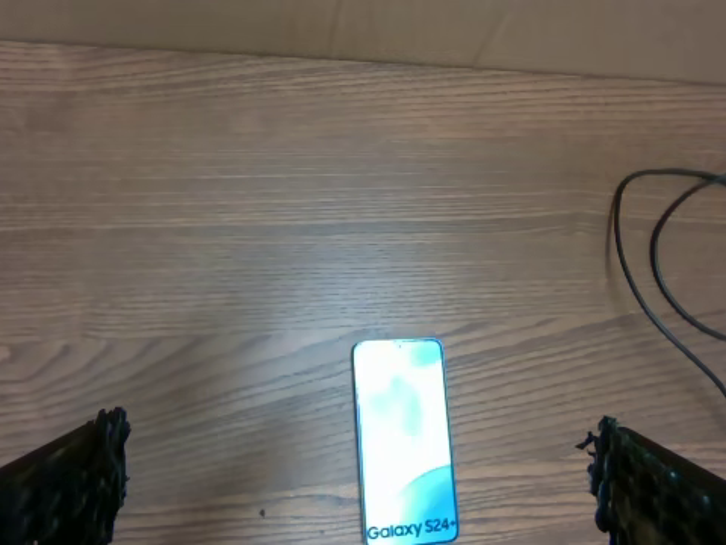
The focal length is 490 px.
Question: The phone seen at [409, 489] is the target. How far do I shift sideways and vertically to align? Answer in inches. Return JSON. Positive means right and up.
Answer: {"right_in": 1.4, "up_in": -9.6}

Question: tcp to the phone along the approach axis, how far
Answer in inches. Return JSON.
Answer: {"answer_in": 7.7}

